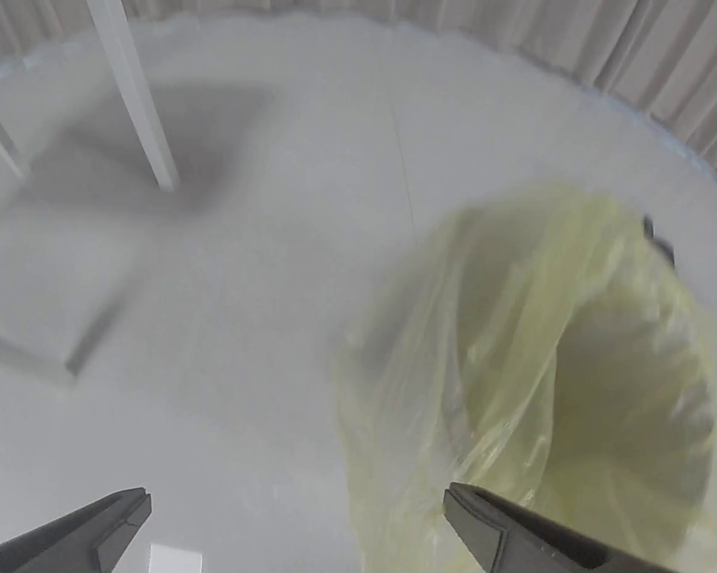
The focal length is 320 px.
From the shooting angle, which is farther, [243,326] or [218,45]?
[218,45]

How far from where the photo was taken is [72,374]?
212 millimetres

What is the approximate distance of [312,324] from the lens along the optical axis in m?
0.291

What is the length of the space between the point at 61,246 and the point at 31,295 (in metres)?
0.062

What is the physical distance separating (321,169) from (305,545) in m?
0.375

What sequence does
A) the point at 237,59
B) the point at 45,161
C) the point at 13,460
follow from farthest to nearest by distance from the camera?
1. the point at 237,59
2. the point at 45,161
3. the point at 13,460

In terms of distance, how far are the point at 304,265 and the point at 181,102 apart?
28.3cm

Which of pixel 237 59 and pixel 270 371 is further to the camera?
pixel 237 59

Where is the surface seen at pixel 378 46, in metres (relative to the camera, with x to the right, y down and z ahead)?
(0.048, -0.393, 0.483)

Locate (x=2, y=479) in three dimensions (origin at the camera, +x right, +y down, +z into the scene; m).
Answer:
(-0.325, 0.173, 0.148)

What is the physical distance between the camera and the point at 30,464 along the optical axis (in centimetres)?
16.6

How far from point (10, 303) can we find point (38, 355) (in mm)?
76

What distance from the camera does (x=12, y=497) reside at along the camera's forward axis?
0.479 ft

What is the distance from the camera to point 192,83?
370 mm

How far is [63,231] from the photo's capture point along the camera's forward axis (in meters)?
0.257

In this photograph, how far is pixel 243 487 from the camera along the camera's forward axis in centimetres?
22.2

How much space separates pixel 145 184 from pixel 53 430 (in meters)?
0.271

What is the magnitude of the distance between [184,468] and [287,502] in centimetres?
9.2

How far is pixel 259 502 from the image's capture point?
221 millimetres

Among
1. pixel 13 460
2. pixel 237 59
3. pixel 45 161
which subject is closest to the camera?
pixel 13 460

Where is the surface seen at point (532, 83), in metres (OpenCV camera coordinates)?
(0.348, -0.395, 0.566)

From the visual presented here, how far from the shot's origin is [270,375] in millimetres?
265

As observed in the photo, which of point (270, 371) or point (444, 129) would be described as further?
point (444, 129)
